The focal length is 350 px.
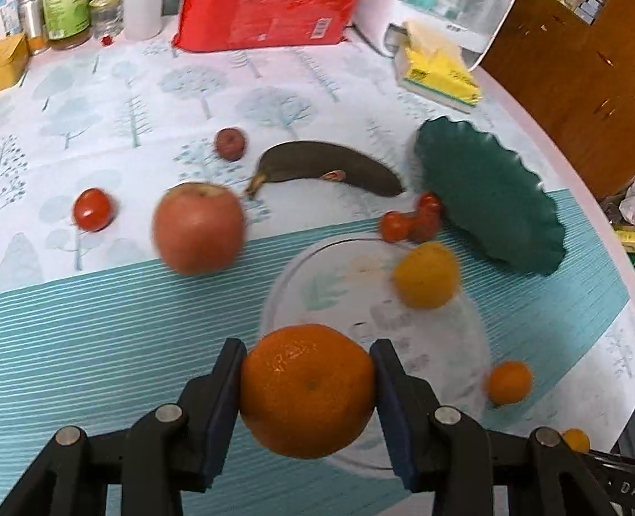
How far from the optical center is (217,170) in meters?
0.303

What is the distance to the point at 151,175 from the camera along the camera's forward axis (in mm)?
281

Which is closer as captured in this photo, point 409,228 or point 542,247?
point 409,228

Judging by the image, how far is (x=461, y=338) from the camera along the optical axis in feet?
0.922

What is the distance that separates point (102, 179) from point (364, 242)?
245mm

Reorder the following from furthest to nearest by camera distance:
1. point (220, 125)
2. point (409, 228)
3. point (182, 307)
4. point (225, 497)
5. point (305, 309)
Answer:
point (220, 125) > point (409, 228) > point (305, 309) > point (182, 307) > point (225, 497)

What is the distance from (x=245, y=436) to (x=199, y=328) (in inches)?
3.14

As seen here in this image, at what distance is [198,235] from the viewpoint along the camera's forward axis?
0.210 meters

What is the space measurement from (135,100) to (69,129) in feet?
0.278

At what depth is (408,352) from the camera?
26.1cm

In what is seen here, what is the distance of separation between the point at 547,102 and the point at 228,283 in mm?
2063

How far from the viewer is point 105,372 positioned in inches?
7.54

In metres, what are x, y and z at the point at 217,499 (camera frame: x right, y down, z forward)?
(-0.060, 0.151, 0.172)

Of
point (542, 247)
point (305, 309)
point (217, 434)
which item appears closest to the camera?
point (217, 434)

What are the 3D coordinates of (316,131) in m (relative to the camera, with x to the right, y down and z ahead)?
(0.000, -0.140, 0.369)

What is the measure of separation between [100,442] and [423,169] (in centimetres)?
35.1

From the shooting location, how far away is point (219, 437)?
0.073 m

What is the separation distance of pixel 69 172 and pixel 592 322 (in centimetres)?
62.6

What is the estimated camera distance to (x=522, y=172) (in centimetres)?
43.3

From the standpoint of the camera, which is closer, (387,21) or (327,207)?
(327,207)

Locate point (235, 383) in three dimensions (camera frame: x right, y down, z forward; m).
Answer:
(-0.023, 0.035, 0.092)

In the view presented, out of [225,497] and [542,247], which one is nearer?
[225,497]

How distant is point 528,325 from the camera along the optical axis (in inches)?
12.28
